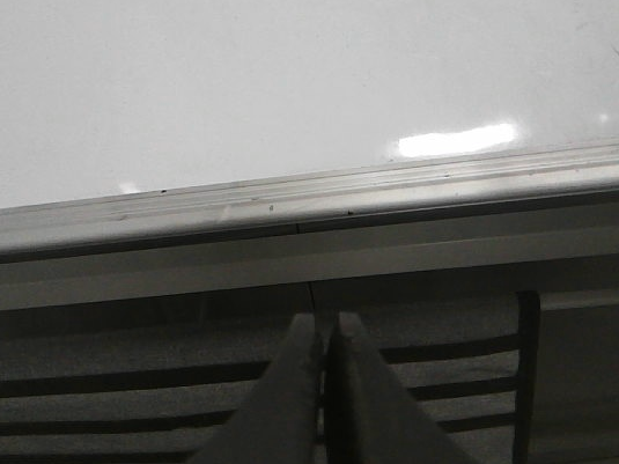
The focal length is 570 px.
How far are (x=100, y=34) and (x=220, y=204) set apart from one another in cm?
9.7

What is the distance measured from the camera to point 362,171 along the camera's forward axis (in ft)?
0.813

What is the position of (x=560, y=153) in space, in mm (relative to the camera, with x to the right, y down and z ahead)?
(105, -33, 236)

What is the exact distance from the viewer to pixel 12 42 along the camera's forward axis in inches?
10.57

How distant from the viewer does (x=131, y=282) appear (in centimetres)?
29.8

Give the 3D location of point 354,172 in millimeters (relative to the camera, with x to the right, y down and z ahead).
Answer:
(20, -26, 248)

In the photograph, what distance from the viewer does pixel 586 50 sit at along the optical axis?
229 millimetres

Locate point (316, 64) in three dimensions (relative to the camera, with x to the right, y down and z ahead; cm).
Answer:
(0.3, -7.4, 24.7)

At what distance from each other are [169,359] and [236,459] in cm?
30.6

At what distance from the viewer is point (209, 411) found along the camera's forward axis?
0.394 m

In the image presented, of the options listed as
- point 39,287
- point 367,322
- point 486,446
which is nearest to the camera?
point 39,287

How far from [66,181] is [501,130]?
19.8cm

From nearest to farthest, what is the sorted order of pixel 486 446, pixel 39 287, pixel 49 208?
pixel 49 208 < pixel 39 287 < pixel 486 446

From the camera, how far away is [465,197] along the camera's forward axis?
238 millimetres

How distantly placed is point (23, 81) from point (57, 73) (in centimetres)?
1.7

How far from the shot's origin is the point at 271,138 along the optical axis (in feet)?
0.829

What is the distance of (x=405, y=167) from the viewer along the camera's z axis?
24.5 cm

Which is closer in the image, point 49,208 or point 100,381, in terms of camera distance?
point 49,208

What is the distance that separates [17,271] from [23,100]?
0.275 feet

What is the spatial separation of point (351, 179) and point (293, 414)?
0.582ft

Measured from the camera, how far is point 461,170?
241mm

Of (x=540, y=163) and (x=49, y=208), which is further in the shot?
(x=49, y=208)
